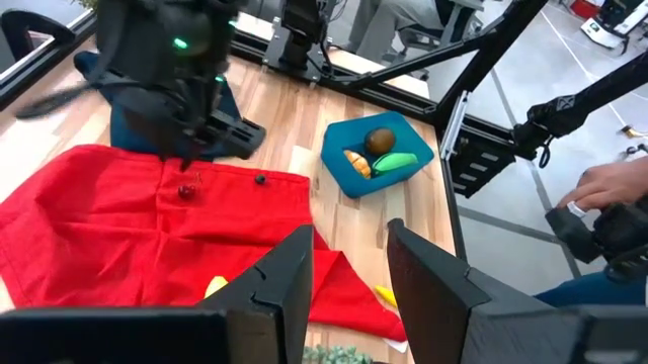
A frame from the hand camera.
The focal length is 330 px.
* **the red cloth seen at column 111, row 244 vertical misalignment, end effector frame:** Down by 14 cm.
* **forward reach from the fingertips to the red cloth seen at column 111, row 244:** 25 cm.
